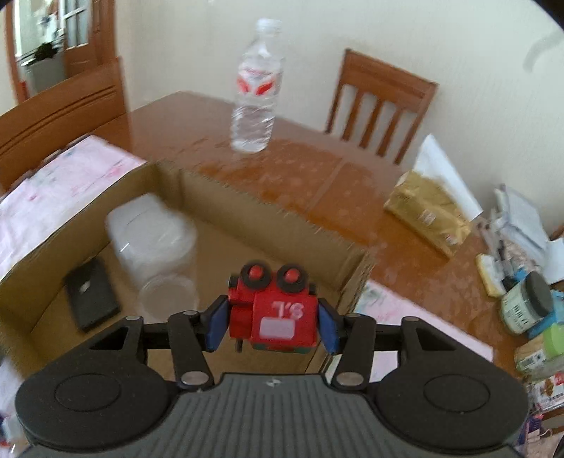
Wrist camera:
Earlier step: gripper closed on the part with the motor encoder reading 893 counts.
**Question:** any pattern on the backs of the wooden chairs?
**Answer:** Yes, they have vertical wooden slats with gaps between them.

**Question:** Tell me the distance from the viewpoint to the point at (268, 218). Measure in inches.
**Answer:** 9.7 inches

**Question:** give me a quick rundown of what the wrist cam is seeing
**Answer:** A black gripper is holding a small red object over an open brown box on a table. Inside the box are some white or clear rounded items and a small dark object. Around it on the brown tabletop are a clear bottle, a tan packet and various items at the right edge, with wooden chairs behind.

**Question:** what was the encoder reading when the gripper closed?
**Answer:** 893 counts

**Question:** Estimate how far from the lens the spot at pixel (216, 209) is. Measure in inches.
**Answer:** 10.7 inches

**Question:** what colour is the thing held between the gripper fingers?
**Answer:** red, with some black

